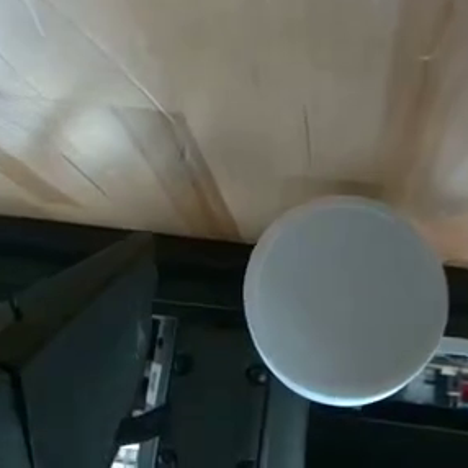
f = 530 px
(1) What's the minimum gripper opening that fits around the white cap? A rough figure will do. Don't use digits.
Solution: four centimetres
(2) Looking at this photo, what's the depth of the white cap? A rough figure will do. Don't use digits.
Solution: ten centimetres
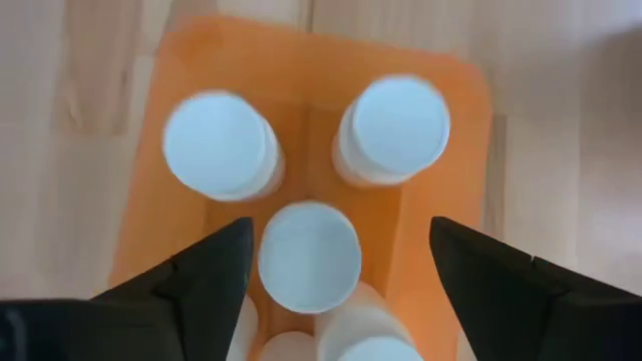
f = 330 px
(3) Looking at this photo, what's the depth of the white cap at x=311, y=250? A rough figure will do. Don't use digits.
Solution: eleven centimetres
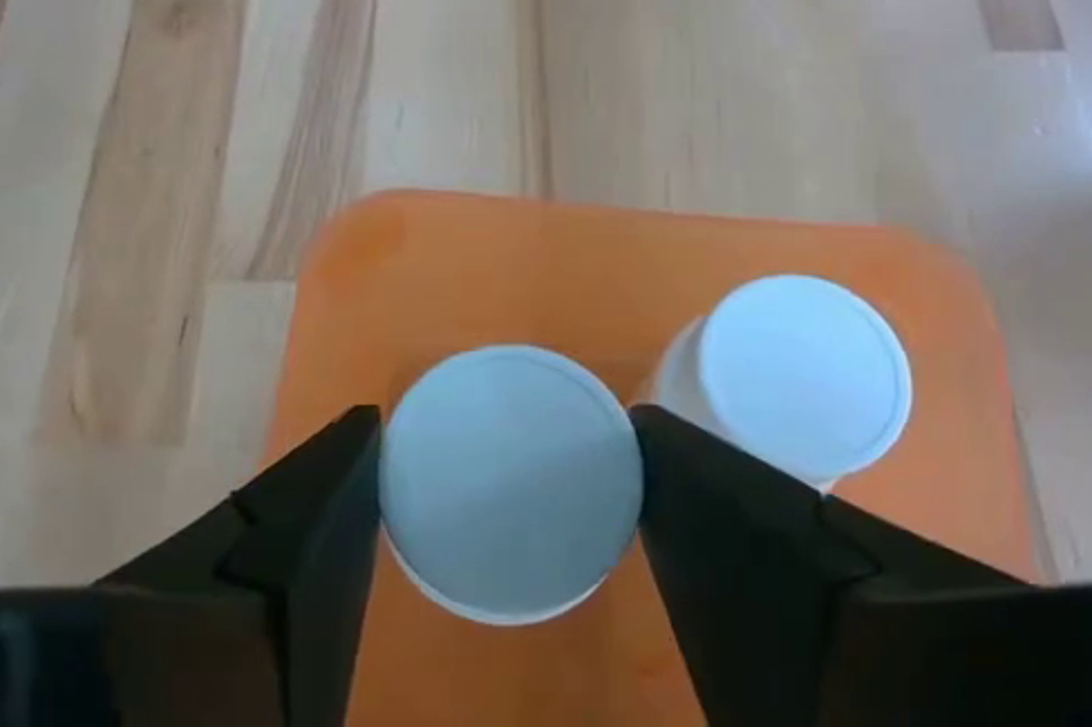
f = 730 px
(4) Looking at this photo, what's the depth of the white cap at x=509, y=479? A rough figure will do. Don't use digits.
Solution: ten centimetres
